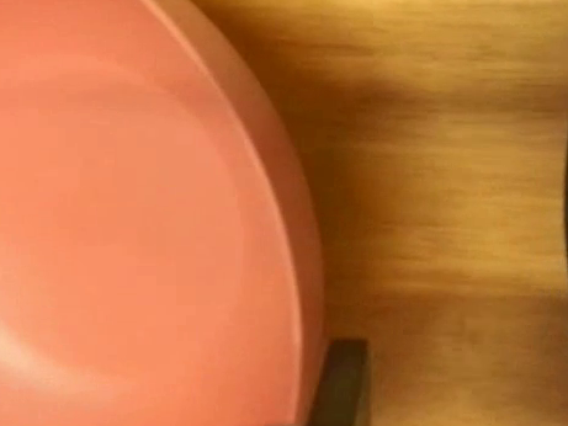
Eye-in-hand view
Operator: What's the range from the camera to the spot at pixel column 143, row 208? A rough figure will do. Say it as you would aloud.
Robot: Two hundred fifty-eight millimetres.
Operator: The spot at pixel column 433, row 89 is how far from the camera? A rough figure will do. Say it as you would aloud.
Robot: Two hundred twenty-one millimetres.
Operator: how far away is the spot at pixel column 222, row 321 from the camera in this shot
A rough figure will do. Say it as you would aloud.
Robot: Two hundred fifty-seven millimetres.
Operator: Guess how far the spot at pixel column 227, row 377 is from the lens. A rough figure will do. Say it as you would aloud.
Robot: Two hundred fifty-one millimetres.
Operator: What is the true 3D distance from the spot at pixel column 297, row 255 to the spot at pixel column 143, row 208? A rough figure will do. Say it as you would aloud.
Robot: Eighty-four millimetres.
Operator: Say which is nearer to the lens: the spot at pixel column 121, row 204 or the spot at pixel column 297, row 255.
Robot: The spot at pixel column 297, row 255.
